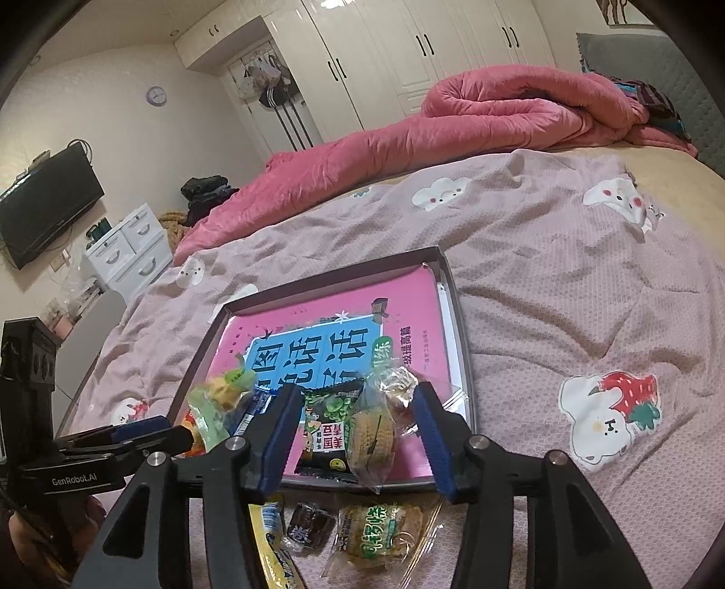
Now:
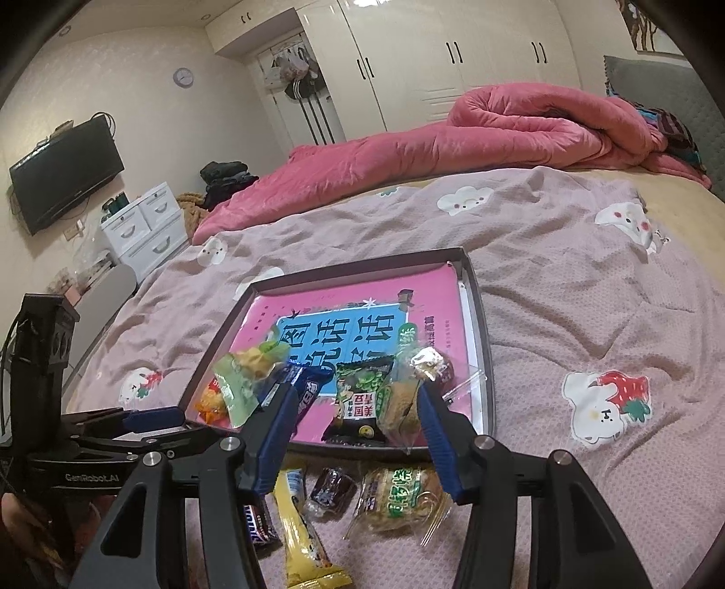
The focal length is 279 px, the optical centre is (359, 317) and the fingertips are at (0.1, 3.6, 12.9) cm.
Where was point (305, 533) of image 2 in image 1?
[280, 571]
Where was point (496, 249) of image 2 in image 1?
[477, 243]
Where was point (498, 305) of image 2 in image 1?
[481, 307]
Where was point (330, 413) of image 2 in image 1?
[301, 444]
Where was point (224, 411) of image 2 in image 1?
[200, 443]
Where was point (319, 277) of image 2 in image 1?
[291, 292]
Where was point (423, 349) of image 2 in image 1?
[395, 370]
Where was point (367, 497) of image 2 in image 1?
[341, 536]
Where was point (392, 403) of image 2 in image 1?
[356, 439]
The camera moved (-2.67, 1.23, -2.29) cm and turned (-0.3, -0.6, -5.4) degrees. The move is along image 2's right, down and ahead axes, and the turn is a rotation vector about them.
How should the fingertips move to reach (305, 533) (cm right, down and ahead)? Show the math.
In image 1: (280, 571)
Lens distortion: too large to triangulate
Depth by eye ≈ 13.5 cm
Right of the camera ≈ -3.4 cm
Down from the camera ≈ 13.7 cm
From the fingertips = (right, down, depth) − fingertips = (-3.4, 13.7, 13.5) − (0.1, 3.6, 12.9) = (-3.5, 10.1, 0.6) cm
Between the fingers? no
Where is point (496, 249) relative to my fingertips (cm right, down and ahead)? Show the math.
In image 1: (477, 243)
Lens distortion: too large to triangulate
Depth by eye ≈ 29.8 cm
Right of the camera ≈ 16.4 cm
Down from the camera ≈ -8.1 cm
From the fingertips = (right, down, depth) − fingertips = (16.4, -8.1, 29.8) − (0.1, 3.6, 12.9) = (16.3, -11.7, 16.9) cm
Between the fingers? no
